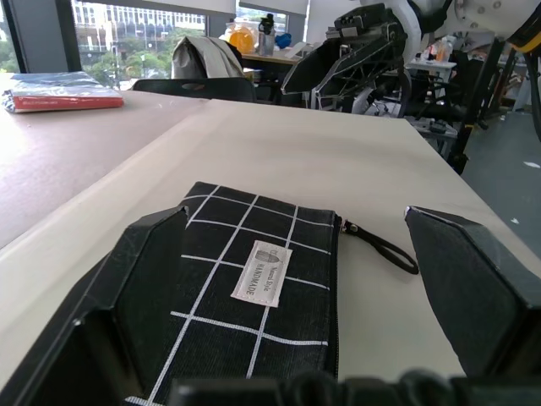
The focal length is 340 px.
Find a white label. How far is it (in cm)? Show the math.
Position in the image: (261, 272)
Edges: (244, 268), (283, 279)
Size in pixels = sqrt((283 - 244)^2 + (279 - 268)^2) = 41 px
Physical size: about 2.5 cm
Depth = focal length * physical size / size in pixels = 340 * 2.5 / 41 = 20.7 cm
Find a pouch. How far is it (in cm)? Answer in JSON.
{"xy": [229, 288], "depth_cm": 19.5}
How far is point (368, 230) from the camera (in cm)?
29.2
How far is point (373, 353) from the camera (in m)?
0.181
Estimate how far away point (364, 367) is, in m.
0.173
